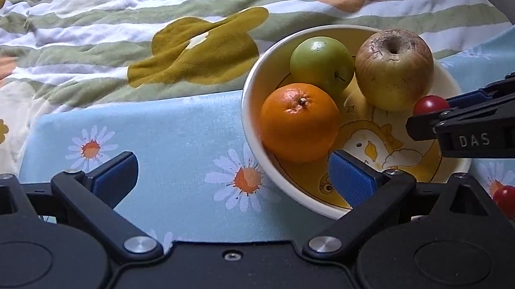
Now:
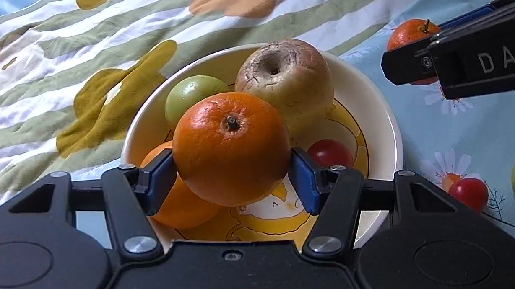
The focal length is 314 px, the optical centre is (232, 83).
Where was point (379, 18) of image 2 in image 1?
[453, 45]
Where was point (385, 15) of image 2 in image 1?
[458, 44]
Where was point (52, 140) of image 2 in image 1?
[123, 68]
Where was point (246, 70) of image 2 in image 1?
[371, 44]
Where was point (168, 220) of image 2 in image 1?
[284, 149]
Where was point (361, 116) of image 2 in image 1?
hidden
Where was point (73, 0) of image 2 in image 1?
out of view
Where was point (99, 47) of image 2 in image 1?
out of view
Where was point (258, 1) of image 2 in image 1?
out of view
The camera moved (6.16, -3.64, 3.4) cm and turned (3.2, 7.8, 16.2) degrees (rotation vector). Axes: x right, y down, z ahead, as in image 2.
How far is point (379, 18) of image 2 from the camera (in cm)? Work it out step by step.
In image 1: (453, 45)
Lens distortion: too large to triangulate
Depth ≈ 58.6 cm
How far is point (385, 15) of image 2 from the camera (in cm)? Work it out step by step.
In image 1: (458, 44)
Lens distortion: too large to triangulate
Depth ≈ 58.7 cm
